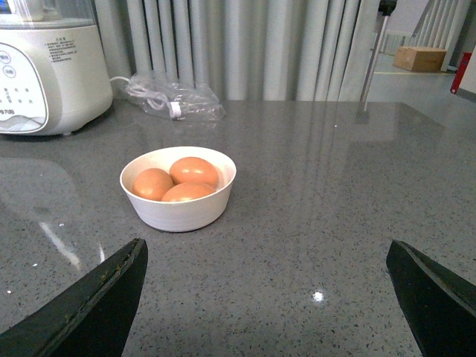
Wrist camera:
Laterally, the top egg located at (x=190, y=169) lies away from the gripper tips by 62 millimeters to the left.
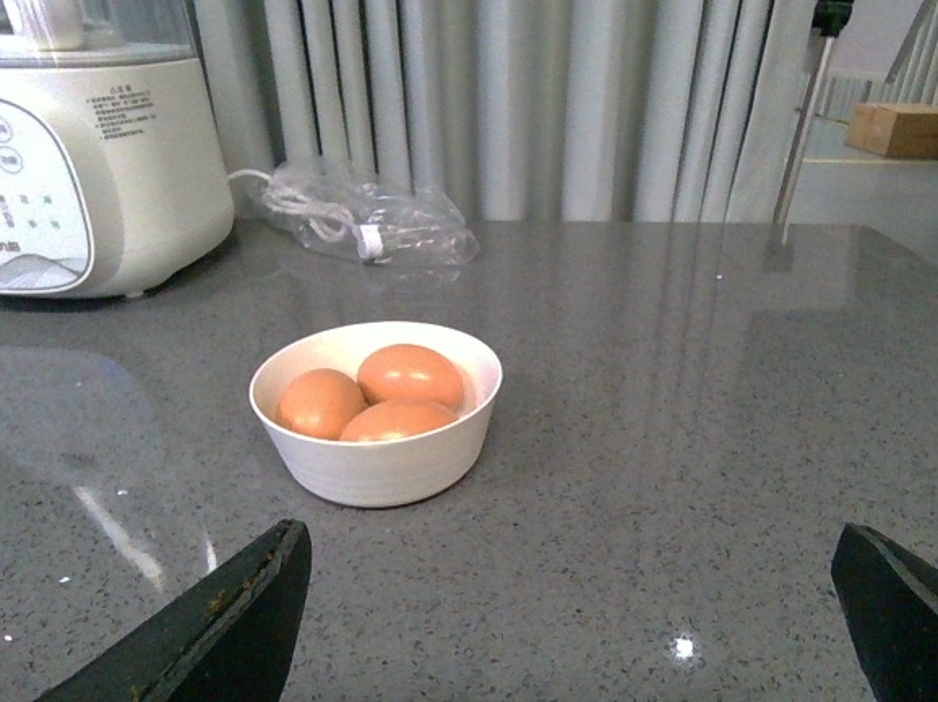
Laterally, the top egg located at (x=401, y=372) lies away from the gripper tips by 63 millimeters to the left.
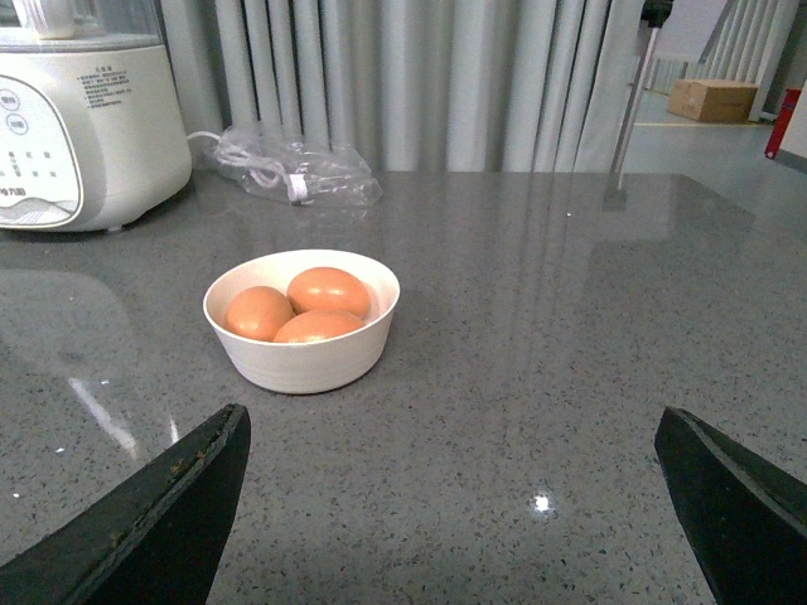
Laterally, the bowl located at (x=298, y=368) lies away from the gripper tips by 66 millimeters to the left.
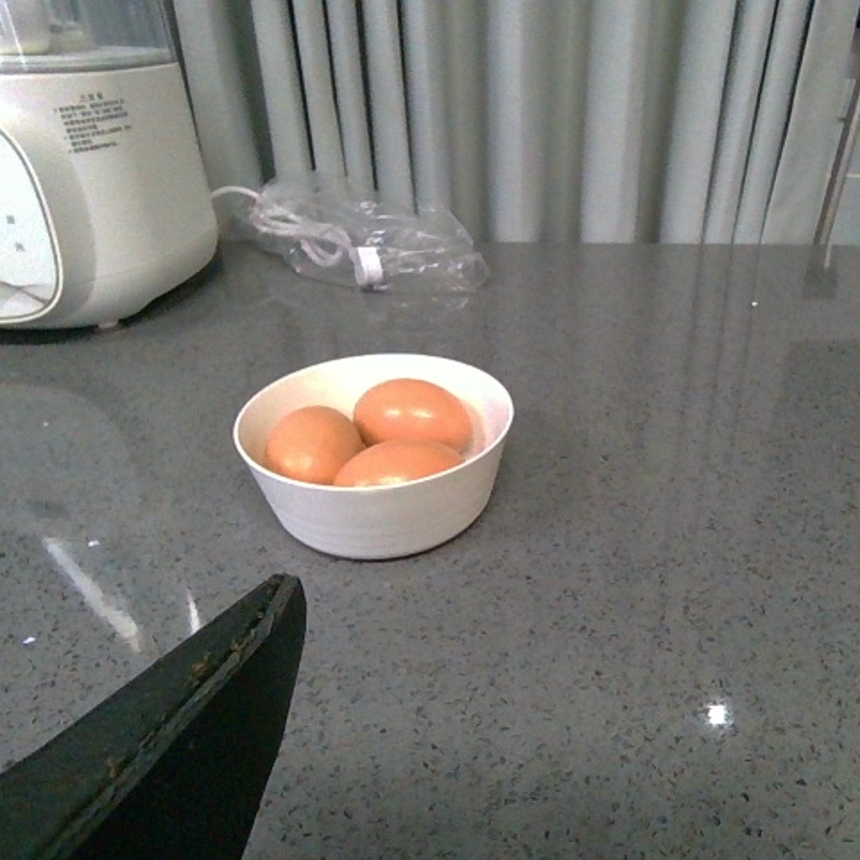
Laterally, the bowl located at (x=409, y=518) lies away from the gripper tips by 53 millimeters to the left.
